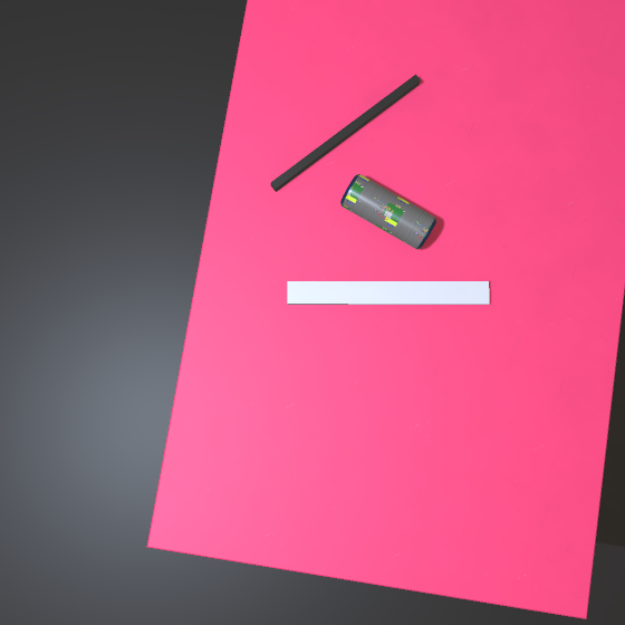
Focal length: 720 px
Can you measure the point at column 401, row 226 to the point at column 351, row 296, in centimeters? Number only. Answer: 12.4
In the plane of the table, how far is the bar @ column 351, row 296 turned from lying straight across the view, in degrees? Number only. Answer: 0
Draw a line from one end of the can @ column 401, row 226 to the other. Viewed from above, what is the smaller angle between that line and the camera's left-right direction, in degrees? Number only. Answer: 30
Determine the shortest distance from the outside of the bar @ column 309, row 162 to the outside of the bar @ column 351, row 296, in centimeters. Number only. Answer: 13.6
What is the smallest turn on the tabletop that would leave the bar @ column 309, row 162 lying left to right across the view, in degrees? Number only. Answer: 38
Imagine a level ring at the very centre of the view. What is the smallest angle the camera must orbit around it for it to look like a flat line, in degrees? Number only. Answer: 84
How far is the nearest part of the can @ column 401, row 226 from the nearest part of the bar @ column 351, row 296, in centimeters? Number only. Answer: 4.6
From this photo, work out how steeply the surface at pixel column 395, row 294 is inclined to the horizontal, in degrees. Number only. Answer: 0
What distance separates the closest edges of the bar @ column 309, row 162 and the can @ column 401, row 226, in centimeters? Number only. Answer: 5.8
